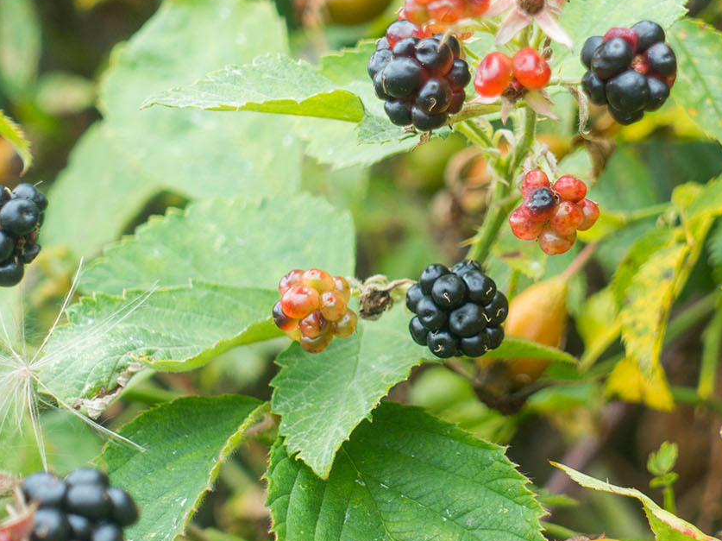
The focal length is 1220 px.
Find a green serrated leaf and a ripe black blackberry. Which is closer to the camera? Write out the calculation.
Green serrated leaf: pixel (229, 244), depth ≈ 21.2 cm
Ripe black blackberry: pixel (418, 76), depth ≈ 15.5 cm
Depths: 15.5 < 21.2
Closer to the camera: ripe black blackberry
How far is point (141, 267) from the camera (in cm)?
20.7
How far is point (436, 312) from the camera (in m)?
0.171
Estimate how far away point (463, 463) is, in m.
0.181
